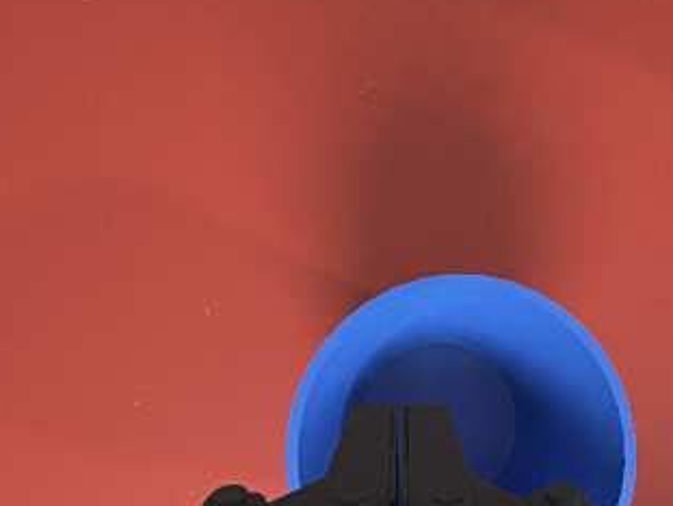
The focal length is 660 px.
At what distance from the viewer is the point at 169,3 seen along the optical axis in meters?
0.281

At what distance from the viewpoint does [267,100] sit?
0.272m

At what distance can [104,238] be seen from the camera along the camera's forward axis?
0.876ft

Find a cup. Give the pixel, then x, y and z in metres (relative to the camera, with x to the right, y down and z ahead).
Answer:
[492, 383], at (0.059, 0.049, 0.244)

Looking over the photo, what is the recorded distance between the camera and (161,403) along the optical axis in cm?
25.6

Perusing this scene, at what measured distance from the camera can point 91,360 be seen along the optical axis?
260 millimetres

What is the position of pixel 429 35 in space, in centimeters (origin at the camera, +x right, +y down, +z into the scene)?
(4.0, -9.1, 27.2)

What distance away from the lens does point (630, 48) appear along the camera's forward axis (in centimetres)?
26.5

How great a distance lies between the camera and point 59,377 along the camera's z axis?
26.0cm

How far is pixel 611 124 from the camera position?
0.855 feet
